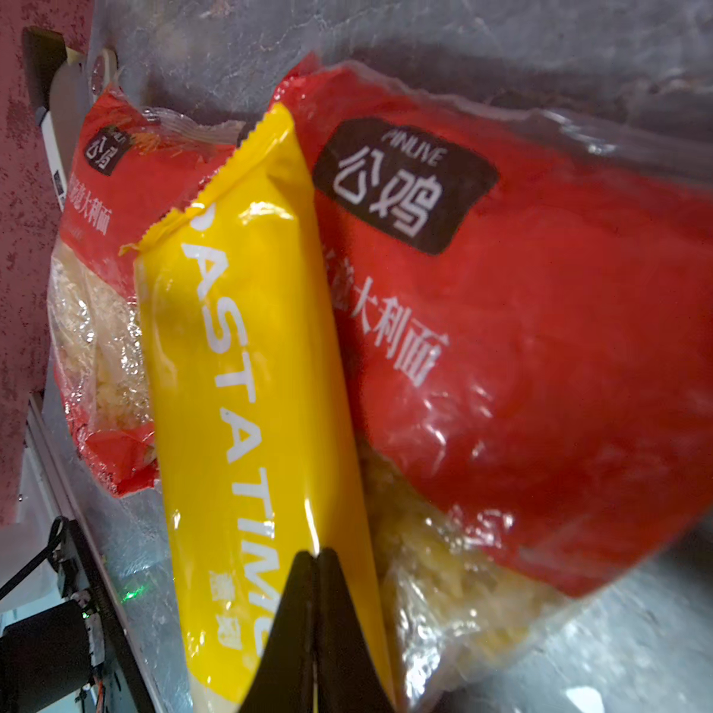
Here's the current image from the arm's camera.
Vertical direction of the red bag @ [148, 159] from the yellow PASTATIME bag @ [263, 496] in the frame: up
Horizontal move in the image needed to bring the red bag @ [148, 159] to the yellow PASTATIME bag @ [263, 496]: right.
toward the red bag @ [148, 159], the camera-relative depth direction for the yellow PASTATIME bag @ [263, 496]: farther
